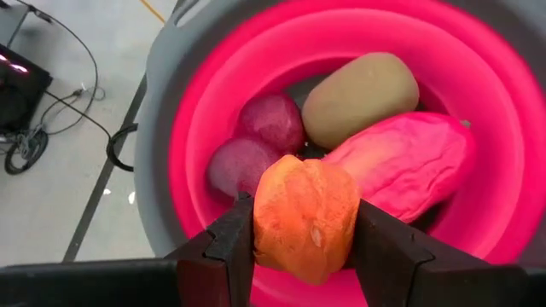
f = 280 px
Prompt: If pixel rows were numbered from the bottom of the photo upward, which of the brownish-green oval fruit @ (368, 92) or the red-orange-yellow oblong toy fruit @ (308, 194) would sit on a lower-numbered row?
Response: The red-orange-yellow oblong toy fruit.

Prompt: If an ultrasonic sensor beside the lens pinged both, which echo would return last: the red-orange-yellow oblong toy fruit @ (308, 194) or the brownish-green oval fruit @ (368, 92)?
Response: The brownish-green oval fruit.

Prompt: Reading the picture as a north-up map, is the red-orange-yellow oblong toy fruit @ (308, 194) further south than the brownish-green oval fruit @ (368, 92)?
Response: Yes.

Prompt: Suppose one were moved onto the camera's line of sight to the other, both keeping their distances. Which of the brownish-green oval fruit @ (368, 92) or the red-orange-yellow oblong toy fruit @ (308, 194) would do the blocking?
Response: The red-orange-yellow oblong toy fruit.

